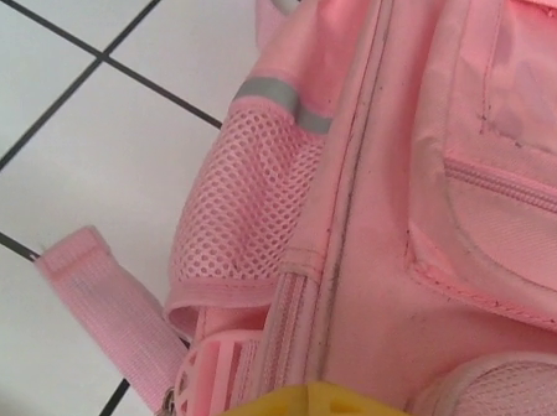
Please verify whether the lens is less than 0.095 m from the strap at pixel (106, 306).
Nope

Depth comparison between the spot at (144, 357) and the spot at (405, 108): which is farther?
spot at (144, 357)

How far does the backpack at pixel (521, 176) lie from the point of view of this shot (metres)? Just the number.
0.144

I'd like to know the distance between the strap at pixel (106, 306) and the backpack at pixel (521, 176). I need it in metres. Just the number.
0.165

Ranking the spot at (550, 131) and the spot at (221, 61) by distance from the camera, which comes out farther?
spot at (221, 61)

